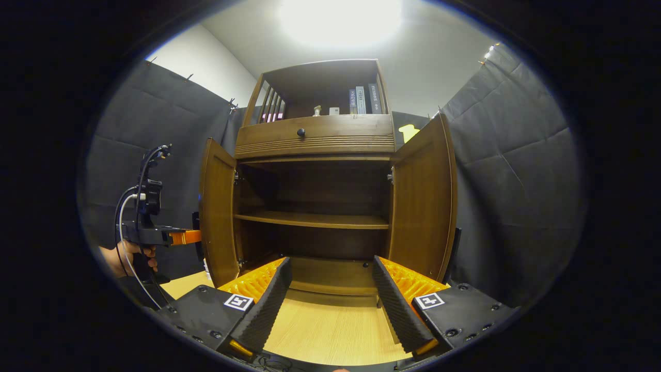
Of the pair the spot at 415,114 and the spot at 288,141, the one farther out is the spot at 415,114.
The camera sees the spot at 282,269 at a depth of 12.2 centimetres.
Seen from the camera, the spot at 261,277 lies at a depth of 10.1 centimetres.
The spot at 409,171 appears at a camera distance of 33.2 centimetres.
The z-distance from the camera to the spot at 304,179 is 88.7 centimetres.
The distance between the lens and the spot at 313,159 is 49.9 centimetres.
